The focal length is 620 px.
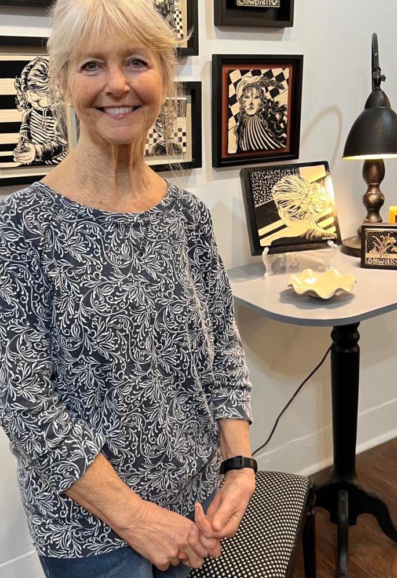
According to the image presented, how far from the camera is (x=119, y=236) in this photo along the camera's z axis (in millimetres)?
1004

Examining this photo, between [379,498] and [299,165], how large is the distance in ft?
3.60

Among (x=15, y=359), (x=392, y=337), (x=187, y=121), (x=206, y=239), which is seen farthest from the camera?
(x=392, y=337)

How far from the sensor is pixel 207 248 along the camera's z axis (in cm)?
117

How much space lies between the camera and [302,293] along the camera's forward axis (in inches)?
64.6

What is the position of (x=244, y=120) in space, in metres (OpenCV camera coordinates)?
(0.14, -0.51, 1.86)

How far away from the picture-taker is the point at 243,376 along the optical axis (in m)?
1.23

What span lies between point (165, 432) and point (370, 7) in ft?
5.47

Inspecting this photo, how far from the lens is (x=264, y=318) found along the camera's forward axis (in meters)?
2.09

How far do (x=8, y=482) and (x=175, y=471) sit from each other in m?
0.86

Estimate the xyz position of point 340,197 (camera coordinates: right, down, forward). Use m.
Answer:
(0.50, -0.32, 2.14)

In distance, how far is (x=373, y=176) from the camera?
78.0 inches

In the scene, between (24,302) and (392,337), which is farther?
(392,337)

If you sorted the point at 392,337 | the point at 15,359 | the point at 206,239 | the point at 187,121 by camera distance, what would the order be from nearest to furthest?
the point at 15,359, the point at 206,239, the point at 187,121, the point at 392,337

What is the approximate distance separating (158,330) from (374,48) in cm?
134

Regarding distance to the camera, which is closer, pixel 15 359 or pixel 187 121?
pixel 15 359

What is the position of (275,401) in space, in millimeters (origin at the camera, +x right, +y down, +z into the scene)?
(274, 398, 2203)

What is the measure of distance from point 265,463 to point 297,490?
2.57ft

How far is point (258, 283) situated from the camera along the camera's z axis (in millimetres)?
1811

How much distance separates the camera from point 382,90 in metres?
2.02

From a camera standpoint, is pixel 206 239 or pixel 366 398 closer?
pixel 206 239

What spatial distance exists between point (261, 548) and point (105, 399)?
545 mm

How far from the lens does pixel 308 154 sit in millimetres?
2039
